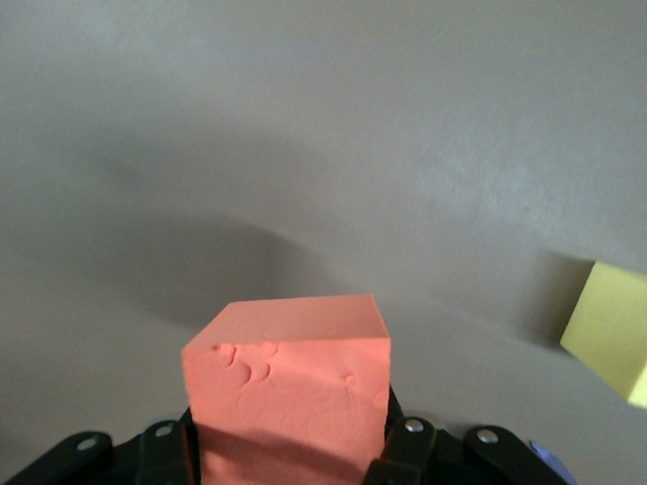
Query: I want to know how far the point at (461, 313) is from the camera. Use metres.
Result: ~0.255m
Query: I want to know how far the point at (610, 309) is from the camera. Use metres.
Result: ~0.224m
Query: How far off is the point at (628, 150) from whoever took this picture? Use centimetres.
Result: ~23.0cm
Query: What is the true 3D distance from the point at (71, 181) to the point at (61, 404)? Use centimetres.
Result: ~16.0cm
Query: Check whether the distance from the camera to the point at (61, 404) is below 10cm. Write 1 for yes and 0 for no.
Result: 0
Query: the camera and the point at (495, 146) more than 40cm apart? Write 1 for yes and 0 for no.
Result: 0
